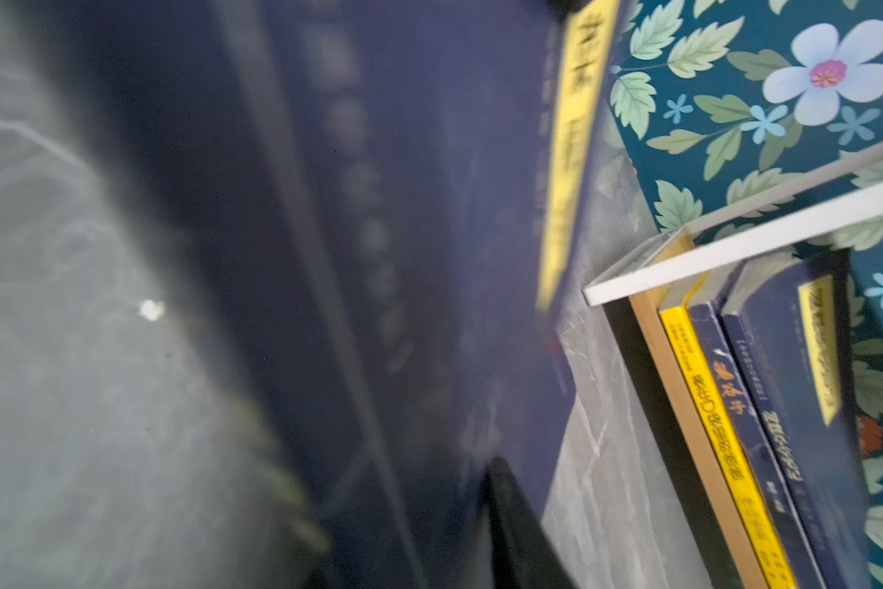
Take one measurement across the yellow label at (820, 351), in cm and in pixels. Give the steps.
Physical size ≈ 9.2 cm
Opposite edges: (815, 279), (826, 424)
Size in the image = √((826 - 815)² + (424 - 279)²) = 145 px
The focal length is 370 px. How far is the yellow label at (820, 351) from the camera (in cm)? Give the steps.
Depth = focal length · physical size / size in the image = 370 · 9.2 / 145 = 23.5 cm
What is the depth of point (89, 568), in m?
0.07
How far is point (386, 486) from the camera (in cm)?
9.9
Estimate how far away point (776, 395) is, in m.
0.20
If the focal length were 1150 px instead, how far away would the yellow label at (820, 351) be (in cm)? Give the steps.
Depth = focal length · physical size / size in the image = 1150 · 9.2 / 145 = 73.0 cm
